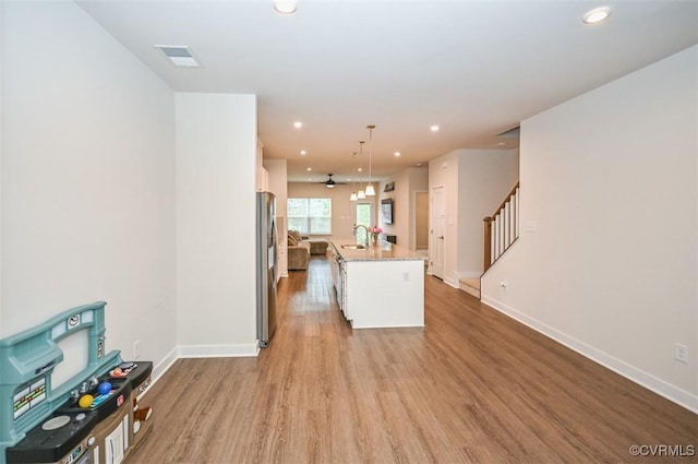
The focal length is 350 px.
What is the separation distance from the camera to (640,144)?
3051mm

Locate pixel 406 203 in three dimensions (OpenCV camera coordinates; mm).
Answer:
(1630, -807, 10008)

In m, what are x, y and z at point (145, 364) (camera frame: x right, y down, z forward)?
(-1.38, 0.89, 2.38)

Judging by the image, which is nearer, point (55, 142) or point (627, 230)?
point (55, 142)

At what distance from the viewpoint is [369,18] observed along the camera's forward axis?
2203 millimetres

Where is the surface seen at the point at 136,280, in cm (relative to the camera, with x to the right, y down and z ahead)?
(-168, 38, 278)

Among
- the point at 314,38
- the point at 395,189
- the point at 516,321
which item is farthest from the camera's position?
the point at 395,189

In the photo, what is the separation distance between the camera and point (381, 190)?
13.6m

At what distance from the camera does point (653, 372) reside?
2.91 metres

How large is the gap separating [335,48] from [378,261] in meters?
2.63

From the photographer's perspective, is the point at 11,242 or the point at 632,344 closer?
the point at 11,242

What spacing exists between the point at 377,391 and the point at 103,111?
2868 mm

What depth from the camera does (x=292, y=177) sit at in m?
12.1

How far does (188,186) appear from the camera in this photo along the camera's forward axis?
357cm

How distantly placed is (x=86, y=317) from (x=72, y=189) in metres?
0.75

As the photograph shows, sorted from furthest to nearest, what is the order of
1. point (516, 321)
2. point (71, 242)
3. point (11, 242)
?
point (516, 321)
point (71, 242)
point (11, 242)

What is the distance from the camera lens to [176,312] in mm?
3561

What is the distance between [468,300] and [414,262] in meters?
1.87

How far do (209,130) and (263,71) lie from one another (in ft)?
3.06

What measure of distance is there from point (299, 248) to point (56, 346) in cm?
725

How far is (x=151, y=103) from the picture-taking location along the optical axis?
303 centimetres

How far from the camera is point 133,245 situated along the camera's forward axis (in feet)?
8.93

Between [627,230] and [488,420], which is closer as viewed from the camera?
[488,420]
